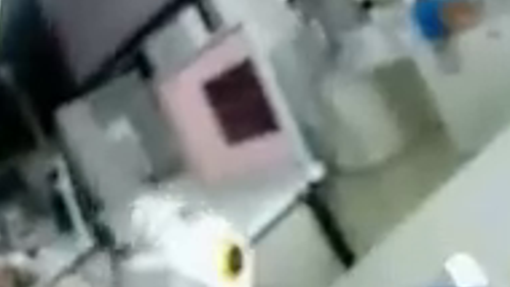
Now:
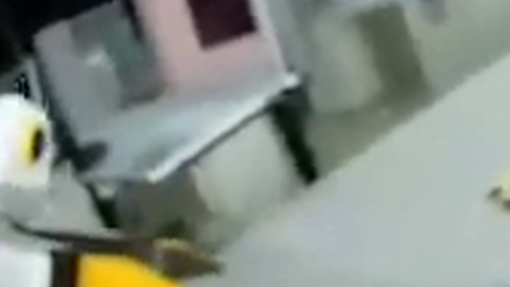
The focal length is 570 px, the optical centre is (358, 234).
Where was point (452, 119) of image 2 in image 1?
[475, 191]
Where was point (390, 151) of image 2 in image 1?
[419, 230]
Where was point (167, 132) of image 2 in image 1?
hidden
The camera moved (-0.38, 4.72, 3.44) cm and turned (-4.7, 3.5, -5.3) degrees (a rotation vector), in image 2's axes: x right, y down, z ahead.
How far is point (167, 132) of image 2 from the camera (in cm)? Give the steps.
Match in image 1: hidden, so can't triangulate
Depth by eye ~ 77.5 cm
